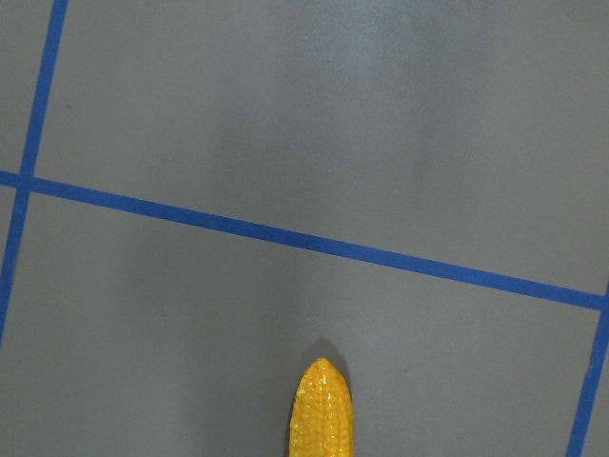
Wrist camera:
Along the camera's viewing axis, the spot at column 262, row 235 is 0.286 meters out.
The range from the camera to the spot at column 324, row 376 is 0.260 meters.
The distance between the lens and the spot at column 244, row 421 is 0.291 meters.
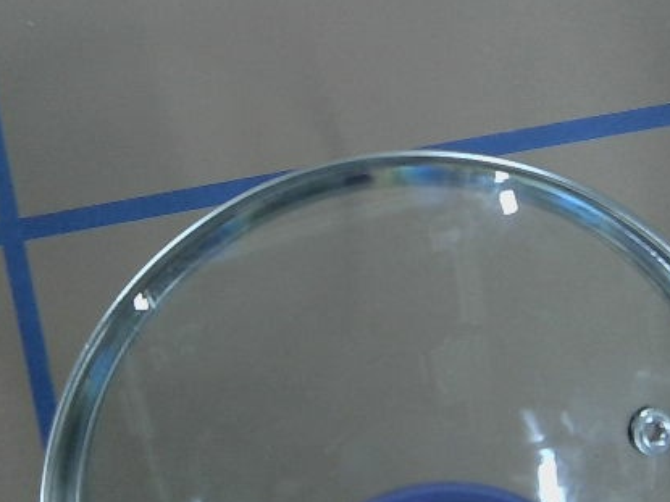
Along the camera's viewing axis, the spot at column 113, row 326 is 0.225 meters out.
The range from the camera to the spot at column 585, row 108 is 0.334 meters.
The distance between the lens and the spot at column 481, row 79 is 0.335 meters.
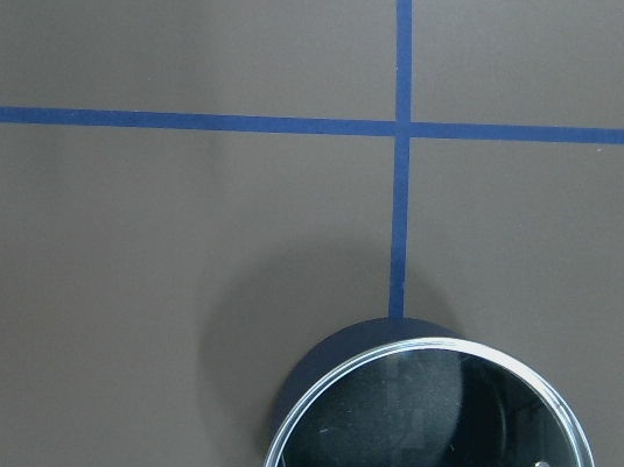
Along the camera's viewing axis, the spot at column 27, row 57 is 0.337 meters out.
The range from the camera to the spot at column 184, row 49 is 0.344 meters.
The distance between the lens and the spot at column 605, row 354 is 0.376 meters.
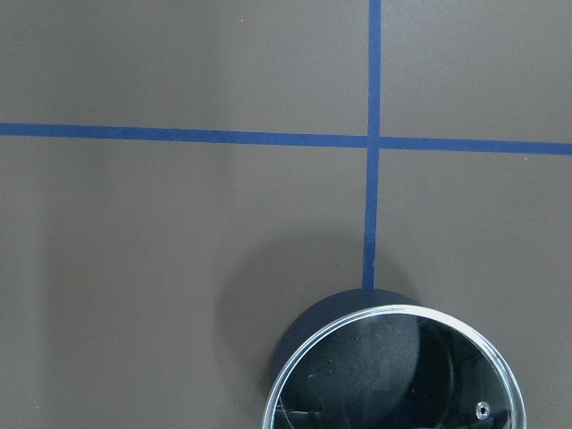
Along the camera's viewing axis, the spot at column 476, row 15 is 0.349 meters out.
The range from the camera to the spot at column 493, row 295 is 0.361 meters.
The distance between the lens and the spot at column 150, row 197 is 0.347 meters.
